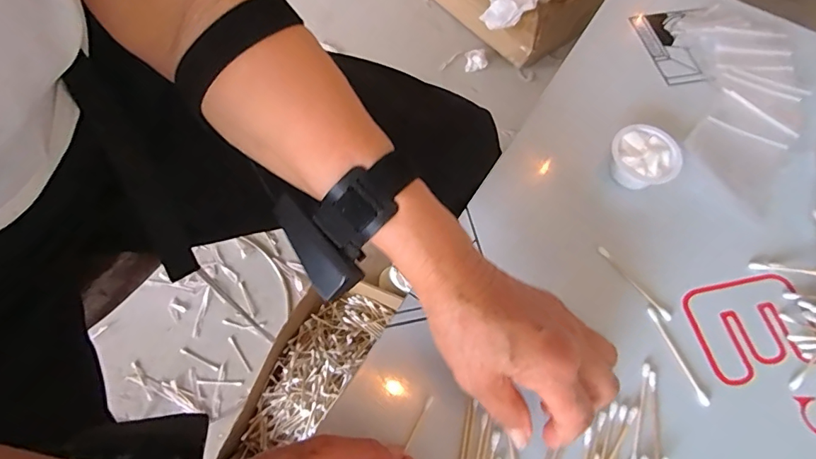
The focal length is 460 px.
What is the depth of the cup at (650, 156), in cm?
38.5
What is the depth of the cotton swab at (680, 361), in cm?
33.0
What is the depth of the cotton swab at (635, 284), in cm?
35.1
